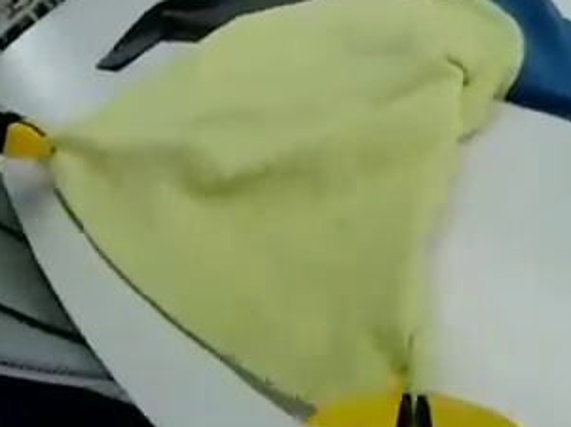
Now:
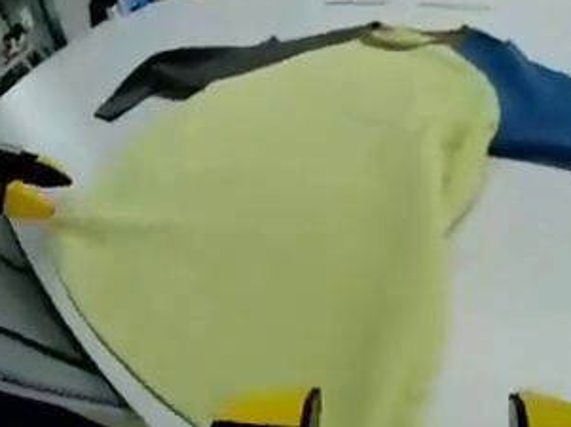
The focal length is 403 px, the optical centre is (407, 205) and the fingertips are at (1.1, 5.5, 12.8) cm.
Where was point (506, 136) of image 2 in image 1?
[530, 86]
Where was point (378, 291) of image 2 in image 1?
[385, 227]
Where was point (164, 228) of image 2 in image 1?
[172, 163]
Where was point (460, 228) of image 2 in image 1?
[469, 172]
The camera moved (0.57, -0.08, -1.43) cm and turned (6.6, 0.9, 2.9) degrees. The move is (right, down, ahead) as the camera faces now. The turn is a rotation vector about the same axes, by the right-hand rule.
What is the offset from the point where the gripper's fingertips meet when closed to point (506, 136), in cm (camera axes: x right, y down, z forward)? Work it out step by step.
Same point in image 1: (530, 86)
Lens distortion: too large to triangulate
Estimated depth ≈ 26.6 cm
Right of the camera ≈ 6.7 cm
Down from the camera ≈ -4.8 cm
Offset = (right, down, depth) − fingertips = (6.7, -4.8, 26.6) − (1.1, 5.5, 12.8) = (5.6, -10.3, 13.8) cm
Would the fingertips close on that exact spot? no
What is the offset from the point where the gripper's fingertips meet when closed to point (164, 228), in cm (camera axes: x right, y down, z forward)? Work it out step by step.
Same point in image 1: (172, 163)
Lens distortion: too large to triangulate
Estimated depth ≈ 24.7 cm
Right of the camera ≈ -17.2 cm
Down from the camera ≈ 1.6 cm
Offset = (right, down, depth) − fingertips = (-17.2, 1.6, 24.7) − (1.1, 5.5, 12.8) = (-18.3, -3.9, 11.9) cm
Would the fingertips close on that exact spot? no
